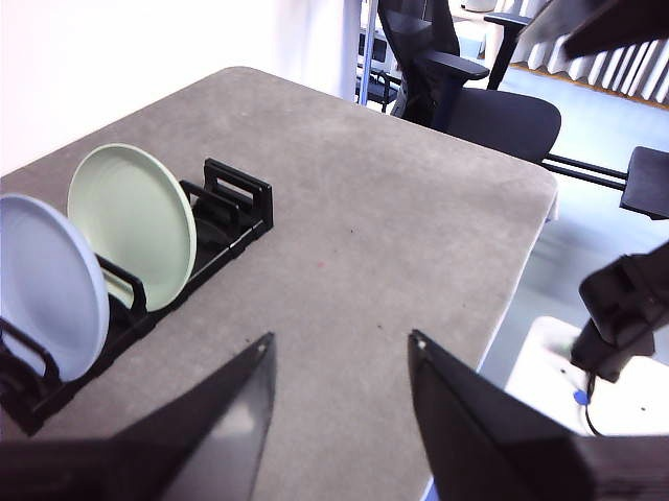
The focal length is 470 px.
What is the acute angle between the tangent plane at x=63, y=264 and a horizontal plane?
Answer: 76°
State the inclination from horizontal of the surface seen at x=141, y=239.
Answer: 58°
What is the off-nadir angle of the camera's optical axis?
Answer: 46°
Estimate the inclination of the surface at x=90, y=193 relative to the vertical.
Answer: 18°
